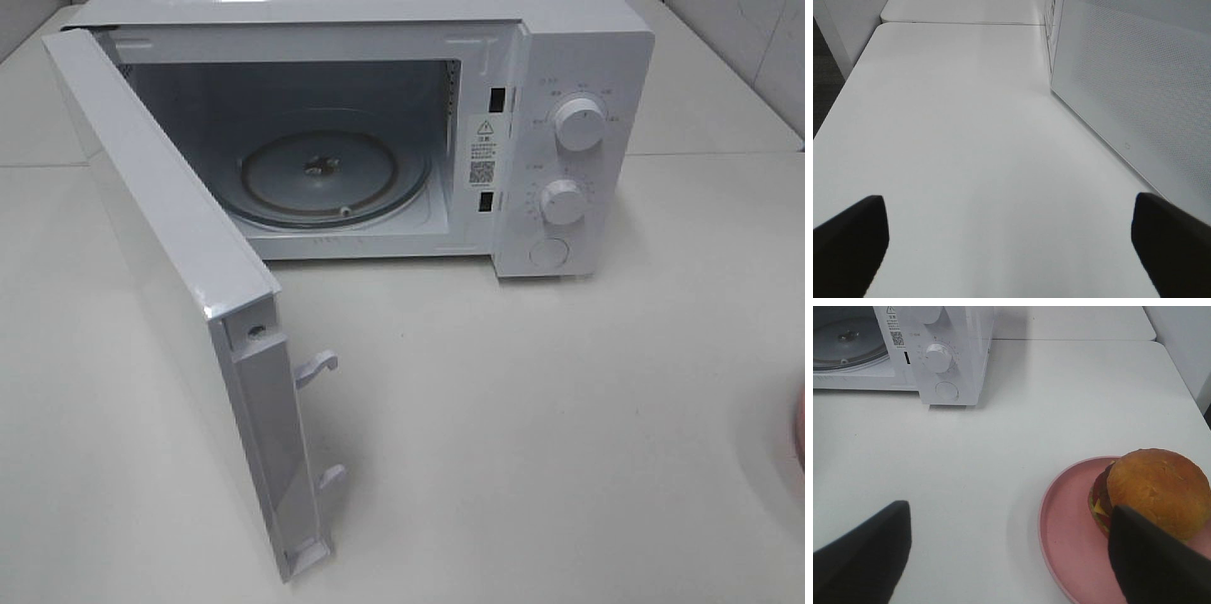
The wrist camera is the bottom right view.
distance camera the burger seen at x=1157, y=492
Looks like 0.296 metres.
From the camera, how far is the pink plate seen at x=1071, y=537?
The camera is 0.363 metres from the pink plate seen at x=1071, y=537.
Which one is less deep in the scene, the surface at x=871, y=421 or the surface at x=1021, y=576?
The surface at x=1021, y=576, I think.
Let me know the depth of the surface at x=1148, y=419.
Around 0.501 metres.
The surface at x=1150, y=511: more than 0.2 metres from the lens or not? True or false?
True.
